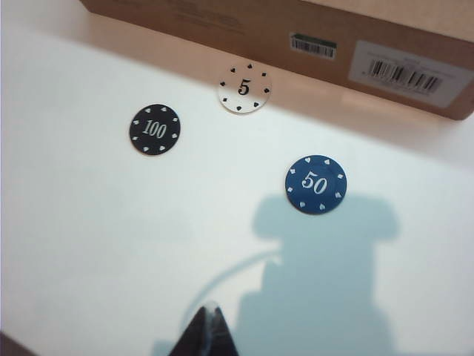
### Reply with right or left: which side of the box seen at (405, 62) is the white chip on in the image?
Left

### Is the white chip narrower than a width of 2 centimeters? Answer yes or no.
No

